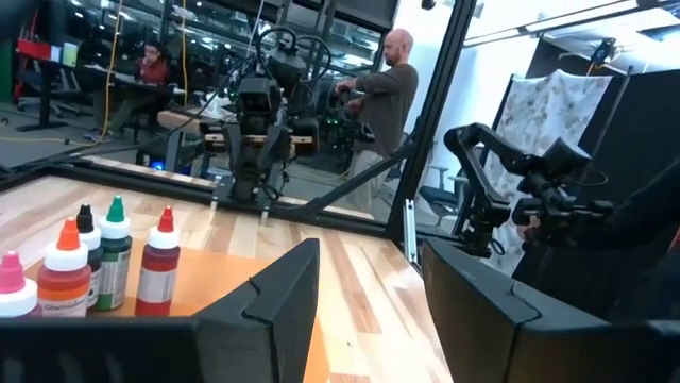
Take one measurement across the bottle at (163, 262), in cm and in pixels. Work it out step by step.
True size ≈ 3.2 cm
Opposite edges: (143, 259), (177, 264)
Size in pixels = √((177 − 143)² + (264 − 259)²) = 34 px
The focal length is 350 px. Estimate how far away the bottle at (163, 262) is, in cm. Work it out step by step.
Depth = focal length × true size / size in pixels = 350 × 3.2 / 34 = 32.9 cm
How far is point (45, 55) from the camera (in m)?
3.40
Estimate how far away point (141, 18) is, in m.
3.53
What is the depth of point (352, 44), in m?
4.11
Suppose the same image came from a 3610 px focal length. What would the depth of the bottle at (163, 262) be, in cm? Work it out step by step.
Depth = focal length × true size / size in pixels = 3610 × 3.2 / 34 = 339.8 cm
